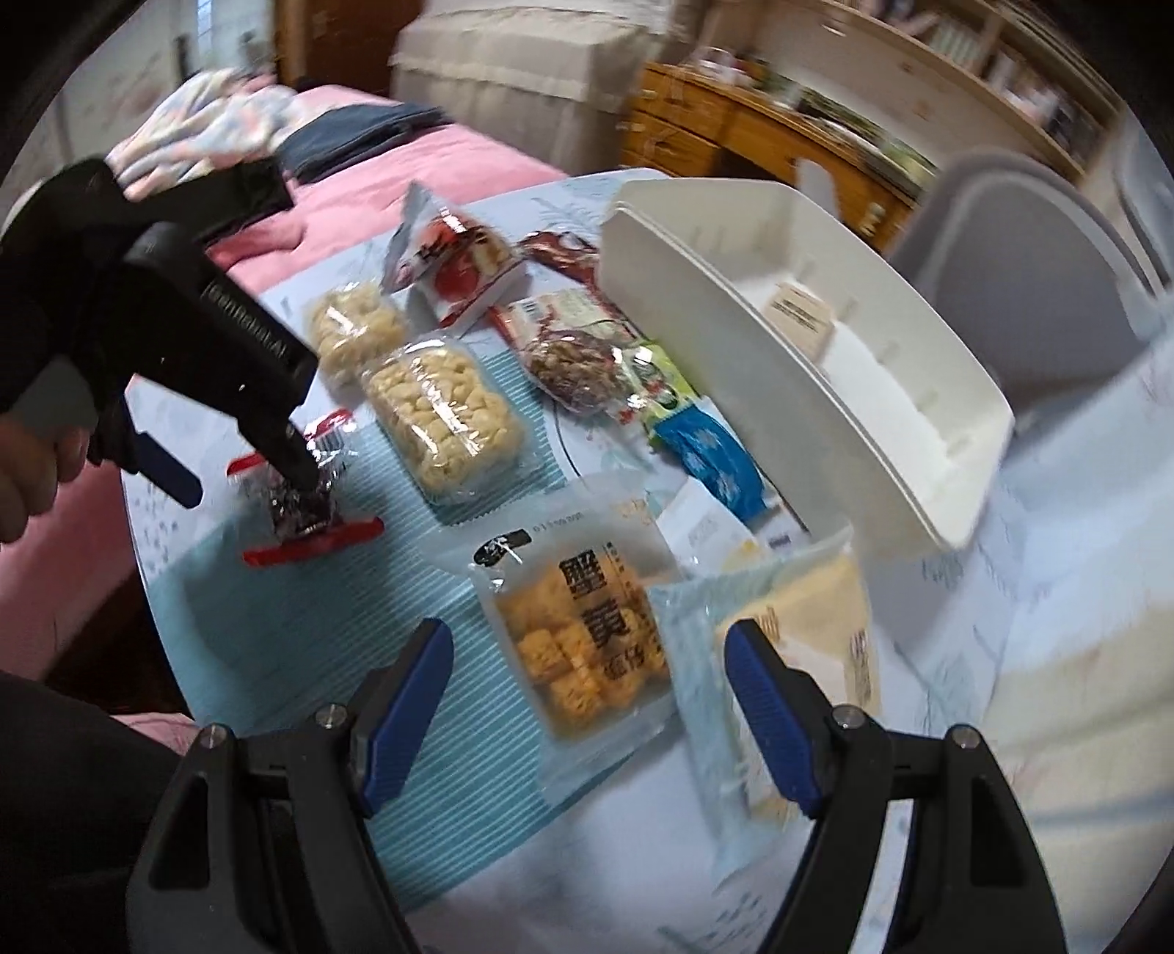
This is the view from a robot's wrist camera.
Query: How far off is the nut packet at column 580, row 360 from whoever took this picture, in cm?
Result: 25.2 cm.
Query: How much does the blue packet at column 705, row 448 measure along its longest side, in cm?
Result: 7.9 cm.
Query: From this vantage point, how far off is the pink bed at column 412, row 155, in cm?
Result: 65.3 cm.
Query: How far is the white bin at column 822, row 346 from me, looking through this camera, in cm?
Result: 34.6 cm.
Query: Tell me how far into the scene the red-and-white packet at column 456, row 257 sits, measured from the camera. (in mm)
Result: 254 mm.
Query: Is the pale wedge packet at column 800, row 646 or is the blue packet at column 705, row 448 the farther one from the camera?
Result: The blue packet.
